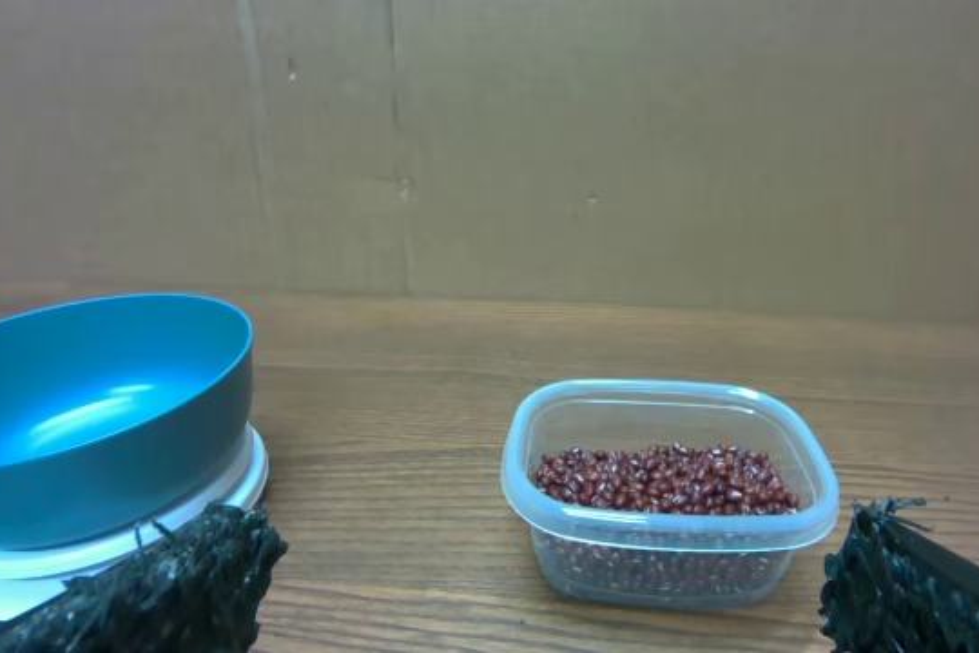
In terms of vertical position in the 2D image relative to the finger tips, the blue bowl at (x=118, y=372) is further up.
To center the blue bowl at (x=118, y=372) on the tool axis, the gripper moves 28 centimetres left and 11 centimetres down.
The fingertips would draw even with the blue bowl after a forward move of 25 centimetres.
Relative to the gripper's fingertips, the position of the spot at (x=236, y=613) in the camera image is lower.
